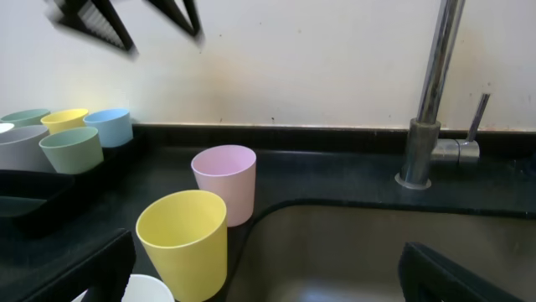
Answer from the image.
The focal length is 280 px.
What left-right shift would put the TCP in line with the pink cup @ (224, 164)?

6.3 cm left

What left-right shift would put the TCP in line with the black tray @ (64, 200)?

28.4 cm left

What left-right shift would put the TCP in line with the yellow cup @ (181, 225)?

8.9 cm left

